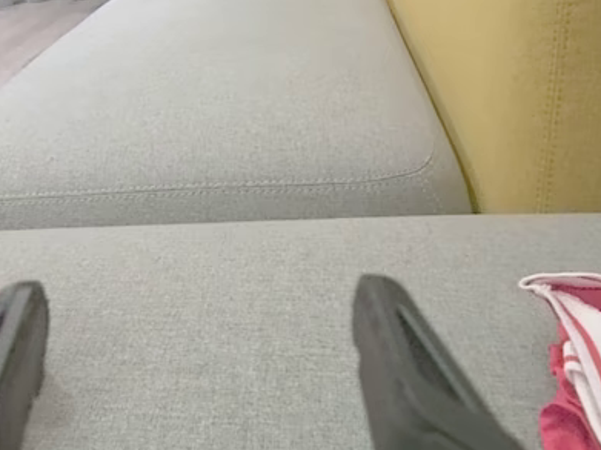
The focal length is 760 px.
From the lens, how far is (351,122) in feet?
2.382

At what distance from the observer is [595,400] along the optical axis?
0.904 ft

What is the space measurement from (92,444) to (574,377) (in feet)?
0.607

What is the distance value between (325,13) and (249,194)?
0.556 meters

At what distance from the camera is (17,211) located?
66.2 cm

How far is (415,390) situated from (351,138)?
0.626m

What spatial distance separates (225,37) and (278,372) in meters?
0.732

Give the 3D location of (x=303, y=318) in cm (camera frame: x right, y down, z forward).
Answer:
(0.1, 4.6, 37.3)

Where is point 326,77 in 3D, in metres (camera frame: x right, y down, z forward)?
(0.026, -0.160, 0.836)

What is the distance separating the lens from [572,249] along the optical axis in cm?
44.7

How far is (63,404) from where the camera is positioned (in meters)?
0.317

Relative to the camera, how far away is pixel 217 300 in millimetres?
394

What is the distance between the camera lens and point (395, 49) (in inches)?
39.50

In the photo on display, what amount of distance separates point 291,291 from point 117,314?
0.301 ft

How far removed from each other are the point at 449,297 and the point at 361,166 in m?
0.295

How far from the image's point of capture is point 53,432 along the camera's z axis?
30.3 centimetres

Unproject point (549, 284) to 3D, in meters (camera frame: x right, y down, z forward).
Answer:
(0.099, 0.025, 0.324)

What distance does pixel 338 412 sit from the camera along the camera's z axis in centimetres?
31.1
